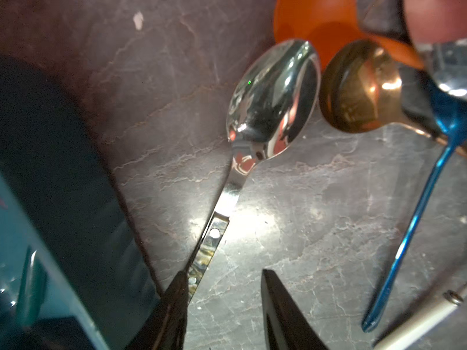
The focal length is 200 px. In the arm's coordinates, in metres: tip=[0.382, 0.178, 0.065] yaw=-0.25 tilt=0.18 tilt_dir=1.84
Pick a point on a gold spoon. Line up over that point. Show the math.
Gold spoon: at (359, 88)
Spot straight below the gripper: (231, 223)
Gap right in the picture ≈ 0.063 m
Gap up in the picture ≈ 0.084 m
Picture right, in the arm's axes = (cos(yaw), sin(yaw)) = (cos(-0.25), sin(-0.25)) = (0.969, -0.247)
Picture up, in the arm's axes = (-sin(yaw), cos(yaw)) = (0.247, 0.969)
Move = gap right × picture right + gap up × picture up = 0.063 × (0.969, -0.247) + 0.084 × (0.247, 0.969) = (0.082, 0.066) m
New position = tip + move = (0.382, 0.178) + (0.082, 0.066) = (0.464, 0.244) m
Distance to move = √(0.082² + 0.066²) = 0.105 m
Lined up already (within 0.02 m)? 0.105 ≥ 0.02, so no
